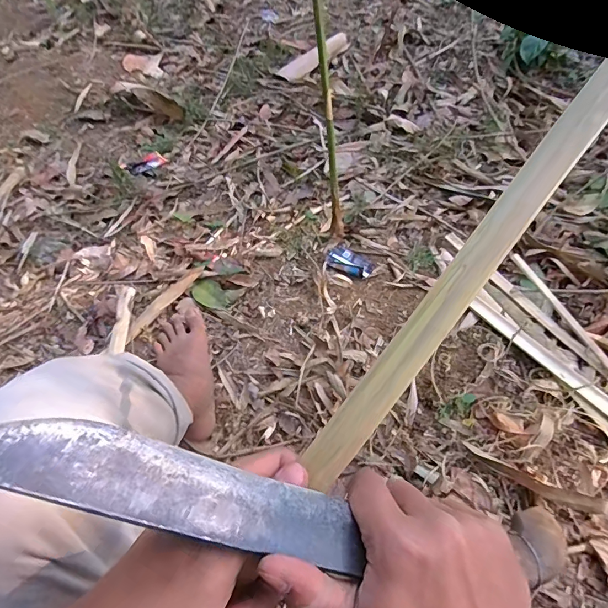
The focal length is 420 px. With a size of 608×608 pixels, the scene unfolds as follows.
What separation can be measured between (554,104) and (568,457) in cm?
110.3

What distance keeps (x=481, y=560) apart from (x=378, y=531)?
52 mm

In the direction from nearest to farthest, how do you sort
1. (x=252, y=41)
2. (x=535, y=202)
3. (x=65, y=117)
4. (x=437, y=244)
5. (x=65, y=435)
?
(x=65, y=435)
(x=535, y=202)
(x=437, y=244)
(x=65, y=117)
(x=252, y=41)

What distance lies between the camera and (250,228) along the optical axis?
1.006 m

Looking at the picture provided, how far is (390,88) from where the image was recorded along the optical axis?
134.1 cm

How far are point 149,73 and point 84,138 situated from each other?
0.377 metres

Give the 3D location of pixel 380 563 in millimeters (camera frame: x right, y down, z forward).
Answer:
(37, 123, 200)

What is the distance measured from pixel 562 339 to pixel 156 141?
1.172 meters

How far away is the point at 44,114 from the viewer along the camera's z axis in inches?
53.43

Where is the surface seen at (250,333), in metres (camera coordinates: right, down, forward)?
(-0.102, 0.056, 0.804)

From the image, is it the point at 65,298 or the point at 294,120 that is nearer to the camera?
the point at 65,298

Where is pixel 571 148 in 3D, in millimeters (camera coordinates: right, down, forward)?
(156, -91, 245)

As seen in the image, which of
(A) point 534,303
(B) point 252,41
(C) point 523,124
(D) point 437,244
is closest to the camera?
(A) point 534,303

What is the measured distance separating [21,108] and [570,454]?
1.741 m

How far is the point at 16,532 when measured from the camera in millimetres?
260

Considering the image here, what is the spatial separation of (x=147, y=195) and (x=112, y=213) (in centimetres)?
10.0

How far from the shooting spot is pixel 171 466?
190mm

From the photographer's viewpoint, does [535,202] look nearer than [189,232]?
Yes

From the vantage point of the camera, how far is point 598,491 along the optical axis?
0.609 meters

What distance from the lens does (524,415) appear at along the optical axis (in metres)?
0.666

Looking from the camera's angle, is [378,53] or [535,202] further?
[378,53]

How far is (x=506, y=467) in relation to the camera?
25.04 inches

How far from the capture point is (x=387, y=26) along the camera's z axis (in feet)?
5.313
